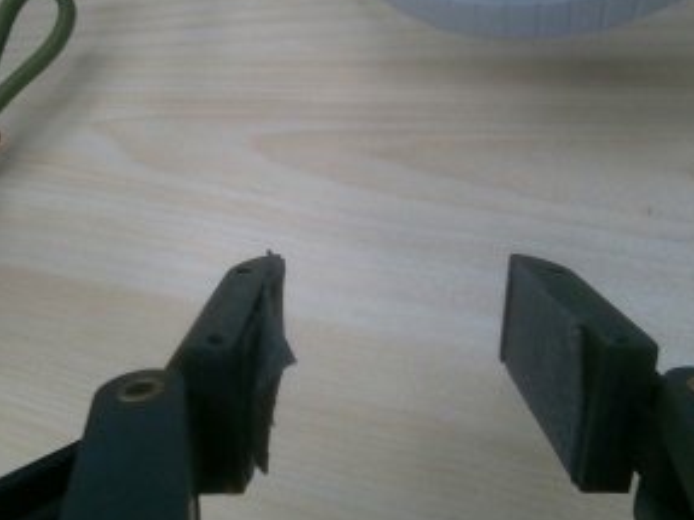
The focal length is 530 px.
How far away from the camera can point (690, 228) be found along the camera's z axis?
145mm

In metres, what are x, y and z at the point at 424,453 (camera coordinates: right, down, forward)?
(0.022, 0.055, 0.148)

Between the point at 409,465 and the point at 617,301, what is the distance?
0.074 meters

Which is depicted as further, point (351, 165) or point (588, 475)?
point (351, 165)

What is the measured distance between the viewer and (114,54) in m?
0.244

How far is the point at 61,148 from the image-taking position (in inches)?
9.25

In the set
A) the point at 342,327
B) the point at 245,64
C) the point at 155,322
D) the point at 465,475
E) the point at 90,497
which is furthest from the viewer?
the point at 245,64

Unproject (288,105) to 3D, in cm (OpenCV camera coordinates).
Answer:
(-2.2, -6.0, 20.2)

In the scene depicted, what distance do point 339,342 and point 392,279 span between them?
0.085 feet

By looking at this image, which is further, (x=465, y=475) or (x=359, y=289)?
(x=359, y=289)

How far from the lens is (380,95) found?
0.191 meters

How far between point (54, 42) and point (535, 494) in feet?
0.855

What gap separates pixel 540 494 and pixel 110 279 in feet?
0.543

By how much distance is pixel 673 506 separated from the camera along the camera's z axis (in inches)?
2.53

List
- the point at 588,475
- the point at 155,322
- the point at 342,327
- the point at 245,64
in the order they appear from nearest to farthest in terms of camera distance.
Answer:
the point at 588,475 < the point at 342,327 < the point at 155,322 < the point at 245,64

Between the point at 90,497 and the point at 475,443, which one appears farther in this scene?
the point at 475,443

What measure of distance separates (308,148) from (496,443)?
4.63 inches

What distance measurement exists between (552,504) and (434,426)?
0.116 ft

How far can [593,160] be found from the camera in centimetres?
15.9

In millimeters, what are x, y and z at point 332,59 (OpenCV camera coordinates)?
(-6, -78, 203)

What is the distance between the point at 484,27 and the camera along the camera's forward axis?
0.594 ft

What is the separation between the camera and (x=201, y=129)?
21.3 cm

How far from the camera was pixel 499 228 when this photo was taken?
0.531 feet
